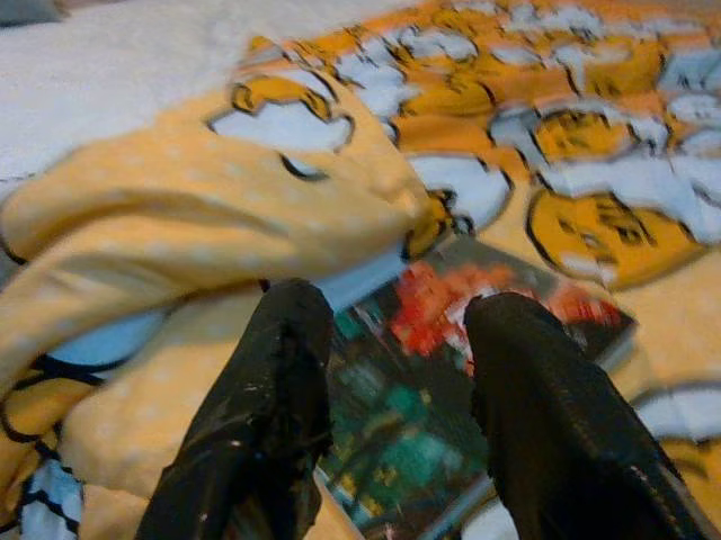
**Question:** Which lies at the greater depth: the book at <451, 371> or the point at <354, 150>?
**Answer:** the point at <354, 150>

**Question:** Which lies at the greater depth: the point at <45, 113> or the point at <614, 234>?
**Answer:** The point at <45, 113> lies farther out.

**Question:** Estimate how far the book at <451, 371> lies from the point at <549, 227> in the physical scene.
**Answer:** It comes to 17.1 cm.

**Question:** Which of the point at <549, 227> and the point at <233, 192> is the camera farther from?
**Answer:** The point at <549, 227>.

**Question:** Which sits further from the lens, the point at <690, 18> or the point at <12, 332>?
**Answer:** The point at <690, 18>, it's more distant.

